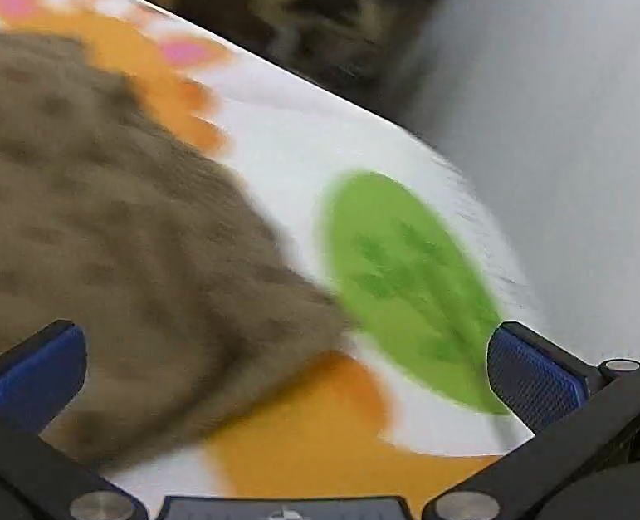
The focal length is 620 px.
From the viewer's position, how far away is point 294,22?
1080mm

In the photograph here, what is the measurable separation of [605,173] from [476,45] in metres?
0.69

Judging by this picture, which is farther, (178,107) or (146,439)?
(178,107)

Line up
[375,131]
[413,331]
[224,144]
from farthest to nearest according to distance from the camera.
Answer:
[375,131] → [224,144] → [413,331]

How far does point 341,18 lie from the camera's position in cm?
109.8

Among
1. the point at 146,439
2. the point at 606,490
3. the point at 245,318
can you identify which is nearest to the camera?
the point at 606,490

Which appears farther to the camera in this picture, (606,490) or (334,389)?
(334,389)

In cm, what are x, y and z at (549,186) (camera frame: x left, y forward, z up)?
(-35.4, 90.5, 10.6)

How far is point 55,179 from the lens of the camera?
0.603 feet

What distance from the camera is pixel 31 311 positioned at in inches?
6.22

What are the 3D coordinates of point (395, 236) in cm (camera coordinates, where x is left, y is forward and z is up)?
(-3.5, 28.7, 1.1)

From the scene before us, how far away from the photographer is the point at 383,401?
0.684 ft

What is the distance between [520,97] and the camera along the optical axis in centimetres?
107.4

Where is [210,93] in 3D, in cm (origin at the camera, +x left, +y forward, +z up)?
(5.9, 32.2, 8.9)

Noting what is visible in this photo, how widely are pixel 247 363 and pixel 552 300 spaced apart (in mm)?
728

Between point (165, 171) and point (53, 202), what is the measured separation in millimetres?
49

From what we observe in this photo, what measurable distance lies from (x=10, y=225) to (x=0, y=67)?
0.207ft

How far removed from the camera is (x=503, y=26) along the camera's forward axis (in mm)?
1215

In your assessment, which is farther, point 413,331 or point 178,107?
point 178,107

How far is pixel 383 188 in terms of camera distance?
31.5 cm

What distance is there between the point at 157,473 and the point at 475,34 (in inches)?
54.81

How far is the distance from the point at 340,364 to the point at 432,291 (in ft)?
0.23

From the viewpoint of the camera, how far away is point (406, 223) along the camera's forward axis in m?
0.30
